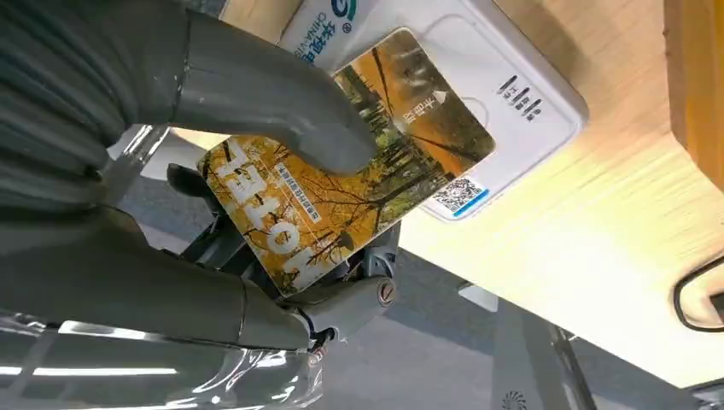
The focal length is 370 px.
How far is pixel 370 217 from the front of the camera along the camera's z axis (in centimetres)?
12.3

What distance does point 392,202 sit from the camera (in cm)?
12.3

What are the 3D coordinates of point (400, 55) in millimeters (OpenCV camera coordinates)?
(13, -52, 125)

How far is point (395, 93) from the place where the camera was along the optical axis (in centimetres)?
12.4

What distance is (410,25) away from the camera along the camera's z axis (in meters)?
0.129

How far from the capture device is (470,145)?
4.89 inches

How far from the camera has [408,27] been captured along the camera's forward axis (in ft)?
0.423

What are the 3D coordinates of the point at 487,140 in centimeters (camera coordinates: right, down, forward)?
(4.2, -2.3, 12.5)

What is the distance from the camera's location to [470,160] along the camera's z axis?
124 millimetres

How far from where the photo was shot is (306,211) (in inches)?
4.85

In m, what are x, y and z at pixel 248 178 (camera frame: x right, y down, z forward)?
(-0.039, -0.010, 0.125)

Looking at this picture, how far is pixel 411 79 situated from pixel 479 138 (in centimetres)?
3.0

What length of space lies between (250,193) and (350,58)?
6.2cm

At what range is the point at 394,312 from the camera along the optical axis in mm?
1802
